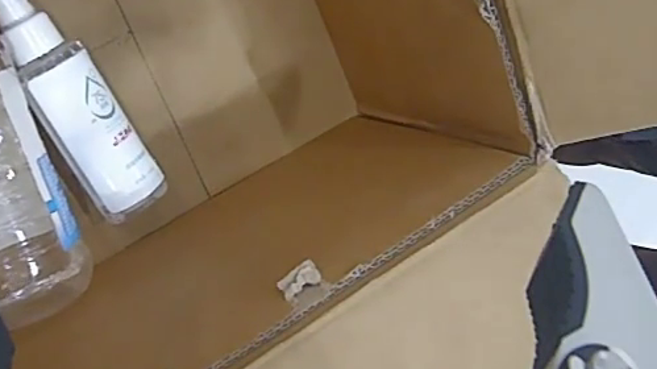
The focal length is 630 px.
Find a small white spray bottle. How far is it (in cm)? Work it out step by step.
Location: (79, 102)
Endpoints: (37, 110), (98, 72)
Size in the image = √((98 − 37)² + (110 − 72)²) = 72 px
True size ≈ 3.6 cm
Depth = focal length × true size ÷ size in the image = 630 × 3.6 ÷ 72 = 31.5 cm
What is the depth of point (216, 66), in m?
0.379
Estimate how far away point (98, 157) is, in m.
0.324
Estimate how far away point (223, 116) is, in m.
0.385
